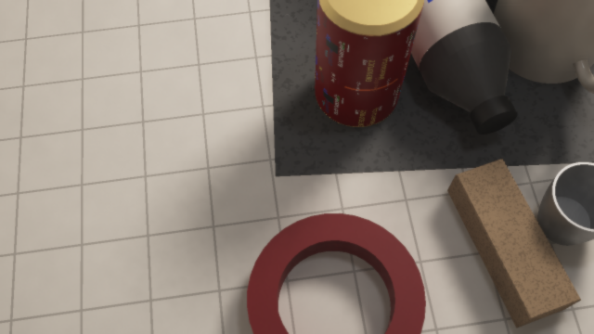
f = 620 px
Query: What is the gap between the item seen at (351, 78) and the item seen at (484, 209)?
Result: 7.2 cm
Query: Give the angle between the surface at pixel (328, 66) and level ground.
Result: 90°
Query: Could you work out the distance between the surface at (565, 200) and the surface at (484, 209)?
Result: 7.4 cm
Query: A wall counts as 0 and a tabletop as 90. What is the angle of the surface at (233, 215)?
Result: 90°
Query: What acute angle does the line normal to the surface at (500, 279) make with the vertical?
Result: 90°
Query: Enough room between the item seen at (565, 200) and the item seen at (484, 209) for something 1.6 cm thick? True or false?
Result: false
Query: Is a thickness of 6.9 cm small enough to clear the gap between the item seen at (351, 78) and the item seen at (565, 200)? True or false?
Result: true
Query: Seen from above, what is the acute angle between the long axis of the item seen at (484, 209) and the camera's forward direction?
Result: 19°
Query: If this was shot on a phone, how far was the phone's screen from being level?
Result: 25°
